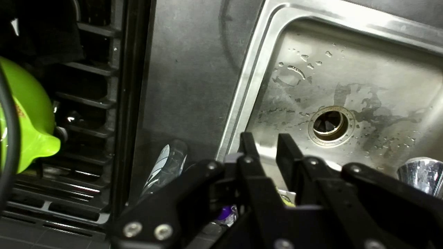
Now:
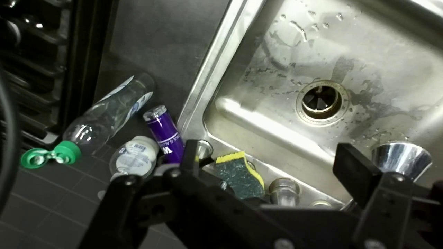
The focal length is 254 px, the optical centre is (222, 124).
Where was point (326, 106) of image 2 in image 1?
[334, 127]
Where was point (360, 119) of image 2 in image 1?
[368, 132]
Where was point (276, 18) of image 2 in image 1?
[275, 66]
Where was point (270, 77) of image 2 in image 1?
[281, 114]
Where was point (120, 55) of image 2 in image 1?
[153, 129]
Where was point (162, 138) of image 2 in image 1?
hidden
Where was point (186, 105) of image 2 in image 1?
[217, 159]
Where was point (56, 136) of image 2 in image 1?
[108, 215]
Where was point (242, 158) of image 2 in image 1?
hidden
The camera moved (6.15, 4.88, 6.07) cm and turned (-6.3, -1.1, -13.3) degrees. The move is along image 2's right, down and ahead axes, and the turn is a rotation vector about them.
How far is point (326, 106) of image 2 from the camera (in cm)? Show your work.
Same point in image 1: (334, 127)
Lens distortion: small
Without the rotation = (334, 127) rotated by (6.3, 1.1, 13.3) degrees = (339, 126)
Parallax in y = 126 - 106 = 20 px
Pixels from centre = 126 - 124 = 2 px
Depth = (focal length * move down - pixels from centre * move ahead) / parallax = (254 * 4.88 - 2 * 6.07) / 20 = (1239.52 - 12.14) / 20 = 1227.38 / 20 = 61.4 cm
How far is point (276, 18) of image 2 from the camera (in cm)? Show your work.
Same point in image 1: (275, 66)
Lens distortion: small
Without the rotation = (275, 66) rotated by (6.3, 1.1, 13.3) degrees = (297, 51)
Parallax in y = 51 - 18 = 33 px
Pixels from centre = 51 - 124 = -73 px
Depth = (focal length * move down - pixels from centre * move ahead) / parallax = (254 * 4.88 - (-73) * 6.07) / 33 = (1239.52 - (-443.11)) / 33 = 1682.63 / 33 = 51.0 cm
